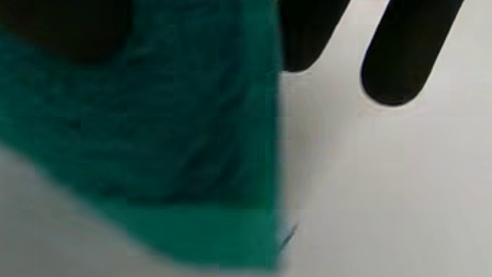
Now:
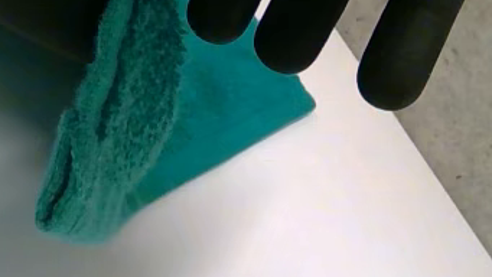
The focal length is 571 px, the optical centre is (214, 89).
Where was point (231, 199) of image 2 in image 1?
out of view
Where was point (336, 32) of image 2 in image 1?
out of view
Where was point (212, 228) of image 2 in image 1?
out of view
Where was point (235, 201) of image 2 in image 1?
out of view
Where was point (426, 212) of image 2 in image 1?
out of view
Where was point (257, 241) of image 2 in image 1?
out of view
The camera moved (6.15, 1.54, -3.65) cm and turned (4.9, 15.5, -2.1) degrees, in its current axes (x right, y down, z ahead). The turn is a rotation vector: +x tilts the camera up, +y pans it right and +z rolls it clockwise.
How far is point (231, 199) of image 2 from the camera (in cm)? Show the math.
In image 1: out of view, so can't triangulate
Estimated depth ≈ 31.1 cm
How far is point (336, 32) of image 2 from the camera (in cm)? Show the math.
In image 1: out of view, so can't triangulate
Estimated depth ≈ 61.2 cm
